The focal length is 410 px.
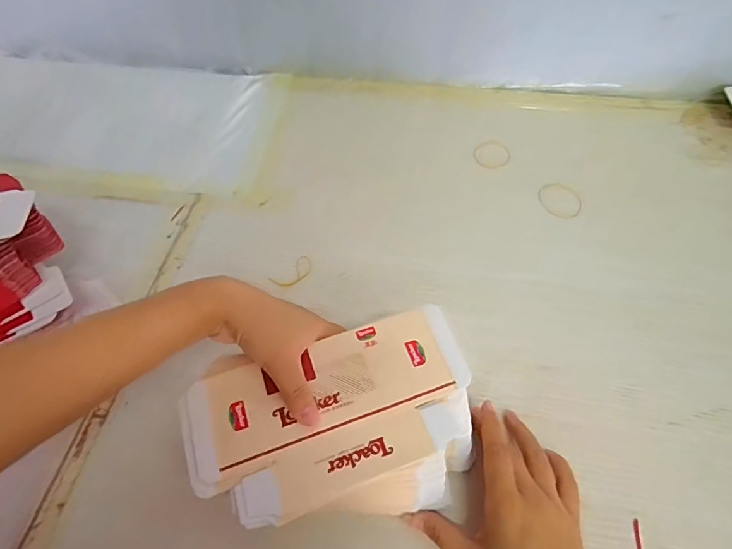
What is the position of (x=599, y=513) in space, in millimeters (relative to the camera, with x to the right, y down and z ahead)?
(176, 180, 314)

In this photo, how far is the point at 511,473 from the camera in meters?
0.289

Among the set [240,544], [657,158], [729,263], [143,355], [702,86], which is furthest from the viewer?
[702,86]

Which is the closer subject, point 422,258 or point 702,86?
point 422,258

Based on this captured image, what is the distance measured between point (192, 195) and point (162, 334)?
0.962 feet

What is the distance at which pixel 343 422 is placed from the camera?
0.282m

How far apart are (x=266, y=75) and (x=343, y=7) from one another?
0.501 feet

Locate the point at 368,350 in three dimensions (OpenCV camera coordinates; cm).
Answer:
(0.2, 5.7, 30.8)

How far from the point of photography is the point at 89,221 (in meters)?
0.471

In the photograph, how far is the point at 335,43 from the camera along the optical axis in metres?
0.616

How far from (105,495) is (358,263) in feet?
0.976

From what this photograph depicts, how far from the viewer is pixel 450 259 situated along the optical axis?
0.462 meters

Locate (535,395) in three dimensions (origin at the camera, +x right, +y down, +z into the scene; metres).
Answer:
(0.149, 0.106, 0.364)

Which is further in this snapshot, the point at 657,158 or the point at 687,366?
the point at 657,158

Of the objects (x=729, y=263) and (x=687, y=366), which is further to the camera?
(x=729, y=263)

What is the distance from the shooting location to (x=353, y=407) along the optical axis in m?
0.288

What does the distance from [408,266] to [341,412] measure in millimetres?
202

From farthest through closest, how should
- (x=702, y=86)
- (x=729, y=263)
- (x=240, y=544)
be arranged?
(x=702, y=86)
(x=729, y=263)
(x=240, y=544)

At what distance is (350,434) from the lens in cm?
27.8

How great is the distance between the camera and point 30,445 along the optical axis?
218mm

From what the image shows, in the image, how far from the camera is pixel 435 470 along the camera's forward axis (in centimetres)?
28.9

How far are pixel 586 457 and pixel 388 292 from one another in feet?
0.724

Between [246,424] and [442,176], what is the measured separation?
375 mm
